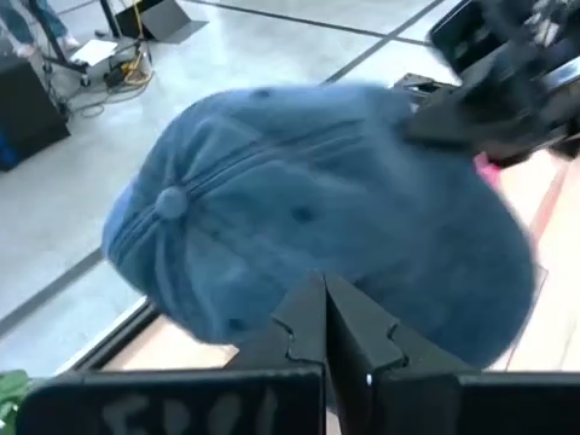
1. Quick one: depth of the spot at pixel (16, 277)? Answer in a sentence.
The spot at pixel (16, 277) appears at a camera distance of 168.1 cm.
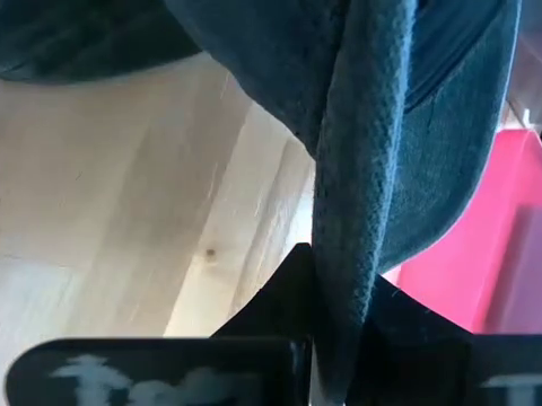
2. Quick one: depth of the spot at pixel (207, 90)? Answer in a sentence.
The spot at pixel (207, 90) appears at a camera distance of 17.3 cm.
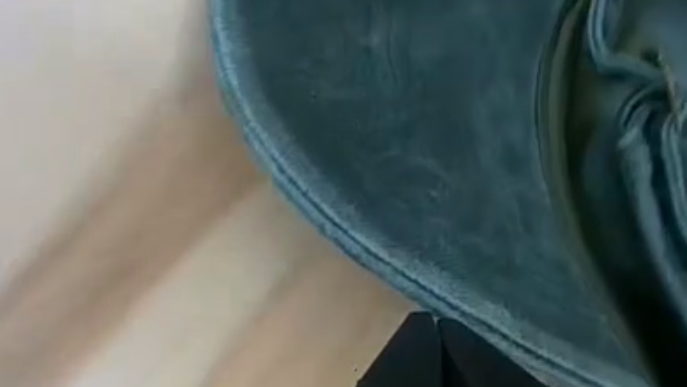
3. Quick one: depth of the spot at pixel (152, 83)? Answer in a sentence.
The spot at pixel (152, 83) appears at a camera distance of 12.1 cm.
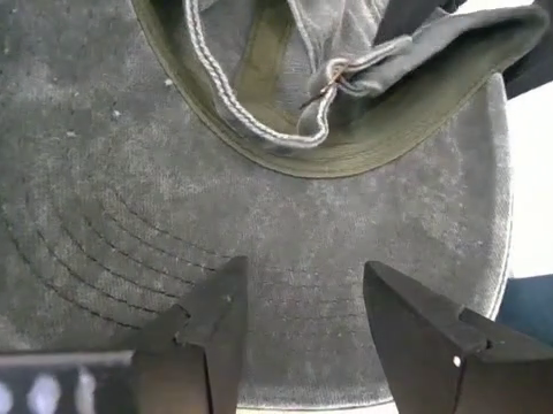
4. Quick one: depth of the spot at pixel (10, 176)? Answer in a sentence.
The spot at pixel (10, 176) appears at a camera distance of 9.3 cm.
